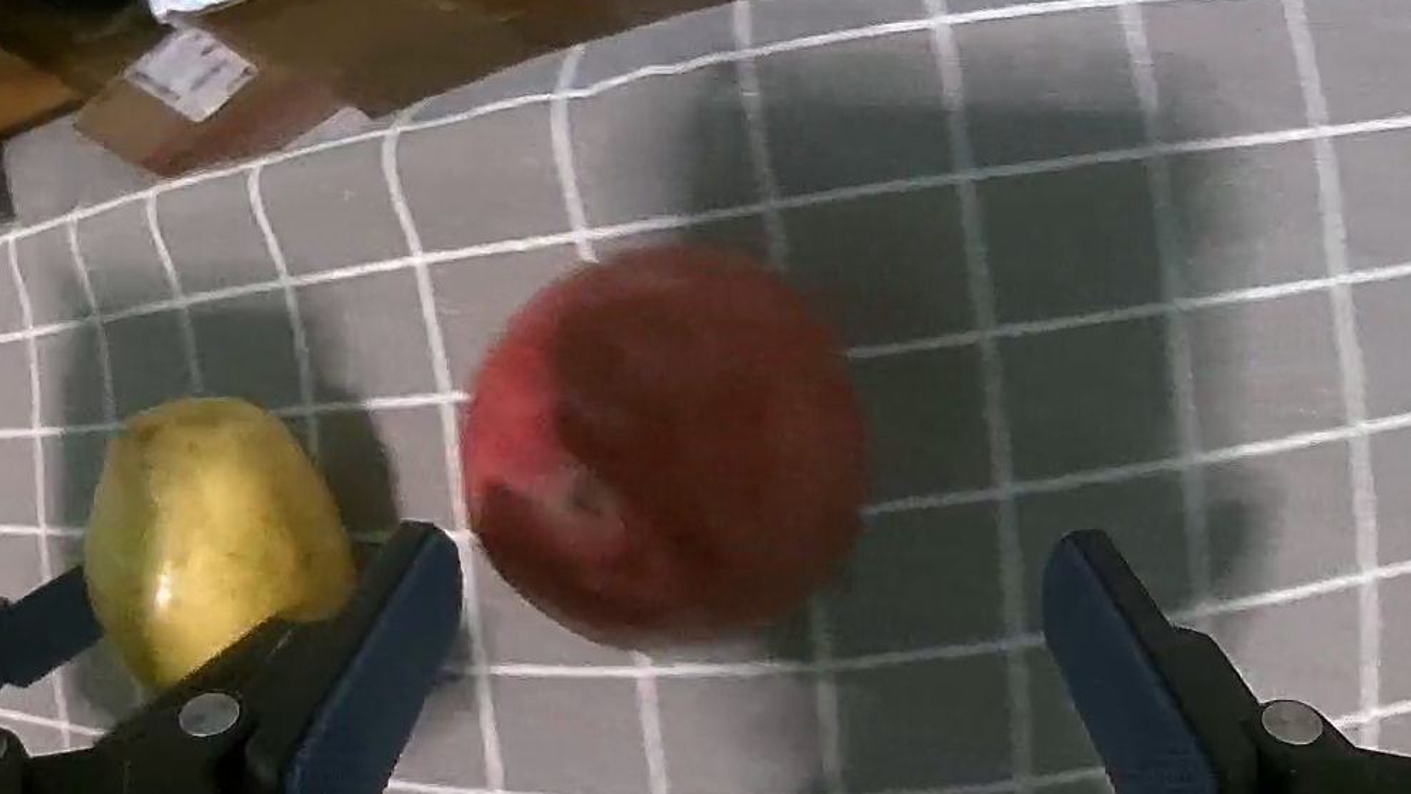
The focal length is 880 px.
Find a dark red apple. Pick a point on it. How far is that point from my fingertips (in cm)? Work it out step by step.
Where the fingertips would meet: pixel (756, 554), depth ≈ 12.9 cm
Dark red apple: pixel (663, 441), depth ≈ 12.3 cm
Forward = object depth - fingertip depth = 12.3 - 12.9 = -0.6 cm
Right of the fingertips ≈ -1.3 cm
Down from the fingertips ≈ -1.8 cm
Distance = sqrt(forward^2 + right^2 + down^2) = sqrt((-0.6)^2 + (-1.3)^2 + (-1.8)^2) = 2.3 cm
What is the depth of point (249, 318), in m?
0.200
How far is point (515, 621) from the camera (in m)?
0.186
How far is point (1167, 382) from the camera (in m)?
0.166
